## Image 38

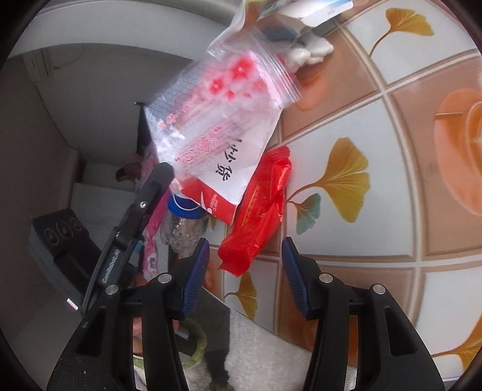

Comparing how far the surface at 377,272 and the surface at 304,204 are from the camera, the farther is the surface at 304,204.
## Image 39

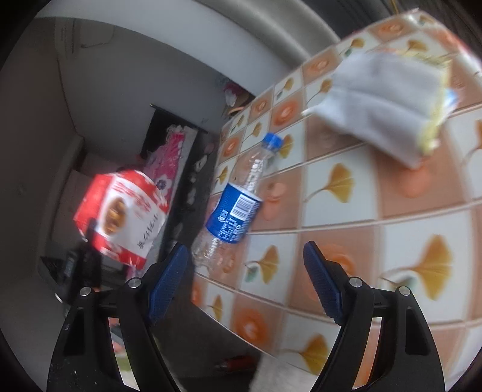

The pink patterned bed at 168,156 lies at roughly 1751 mm from the camera.
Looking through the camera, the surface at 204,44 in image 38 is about 641 mm away.
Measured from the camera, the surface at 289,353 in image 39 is 130 mm away.
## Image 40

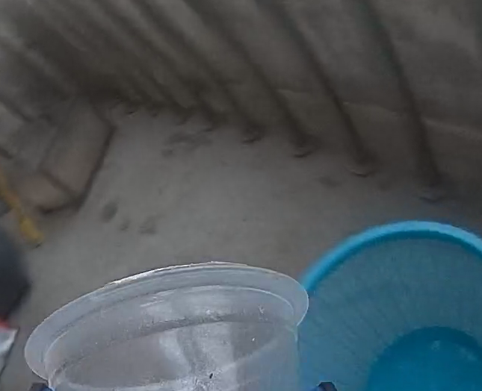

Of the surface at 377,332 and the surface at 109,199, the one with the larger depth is the surface at 109,199.
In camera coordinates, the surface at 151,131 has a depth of 1229 mm.
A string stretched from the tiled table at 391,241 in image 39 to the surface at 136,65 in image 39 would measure 2025 mm.
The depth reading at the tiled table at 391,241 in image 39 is 109 mm.
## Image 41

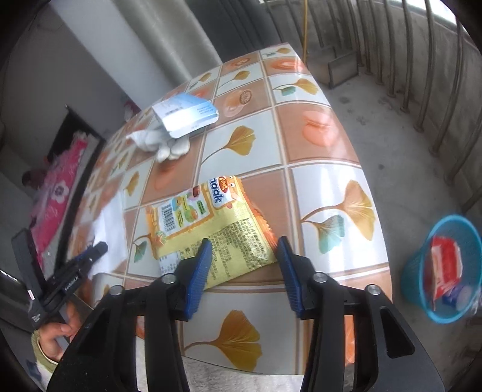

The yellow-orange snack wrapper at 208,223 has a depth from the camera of 132 mm.
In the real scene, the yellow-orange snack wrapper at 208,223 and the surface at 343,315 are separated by 105 mm, point to point.
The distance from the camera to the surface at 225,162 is 169 mm.
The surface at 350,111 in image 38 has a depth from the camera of 94 mm.
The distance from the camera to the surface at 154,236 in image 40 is 963 mm.
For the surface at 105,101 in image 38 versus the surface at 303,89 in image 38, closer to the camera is the surface at 303,89 in image 38.
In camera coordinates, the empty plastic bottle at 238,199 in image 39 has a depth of 252 mm.
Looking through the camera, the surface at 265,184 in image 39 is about 275 mm away.
